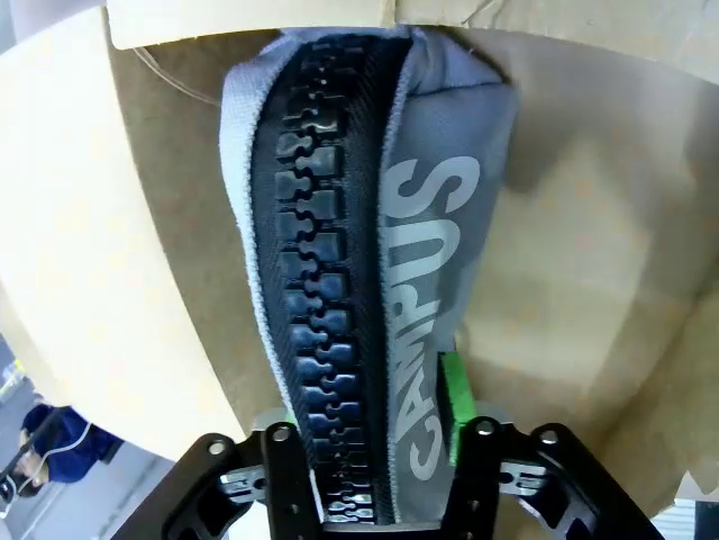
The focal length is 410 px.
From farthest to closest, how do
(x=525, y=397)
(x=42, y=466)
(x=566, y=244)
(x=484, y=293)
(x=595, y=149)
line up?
(x=42, y=466), (x=525, y=397), (x=484, y=293), (x=566, y=244), (x=595, y=149)

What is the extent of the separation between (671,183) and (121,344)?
23.7 cm

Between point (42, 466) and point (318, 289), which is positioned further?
point (42, 466)

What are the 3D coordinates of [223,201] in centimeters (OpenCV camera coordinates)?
(-4.7, -2.6, 13.4)

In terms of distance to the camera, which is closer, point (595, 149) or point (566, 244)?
point (595, 149)

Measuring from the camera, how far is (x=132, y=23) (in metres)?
0.073

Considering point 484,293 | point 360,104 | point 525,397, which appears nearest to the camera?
point 360,104

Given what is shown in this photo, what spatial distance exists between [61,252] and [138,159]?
0.074 meters

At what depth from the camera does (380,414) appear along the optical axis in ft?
0.310

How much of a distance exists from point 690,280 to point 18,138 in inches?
10.72

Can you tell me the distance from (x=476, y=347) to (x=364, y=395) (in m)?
0.131

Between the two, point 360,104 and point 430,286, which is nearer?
point 360,104

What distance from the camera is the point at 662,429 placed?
132 millimetres

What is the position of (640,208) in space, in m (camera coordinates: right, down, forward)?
(0.108, -0.027, 0.130)

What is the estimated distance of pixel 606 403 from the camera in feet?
0.637

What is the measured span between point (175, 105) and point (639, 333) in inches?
8.21

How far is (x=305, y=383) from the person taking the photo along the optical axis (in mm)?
91

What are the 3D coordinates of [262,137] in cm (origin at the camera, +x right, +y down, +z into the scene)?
(-1.9, -2.8, 7.6)

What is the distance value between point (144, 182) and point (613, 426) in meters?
0.256

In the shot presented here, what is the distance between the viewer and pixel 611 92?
0.364 ft

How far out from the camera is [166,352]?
153 mm

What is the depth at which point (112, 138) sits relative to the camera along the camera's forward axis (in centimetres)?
9.6

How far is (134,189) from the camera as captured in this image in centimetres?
10.5
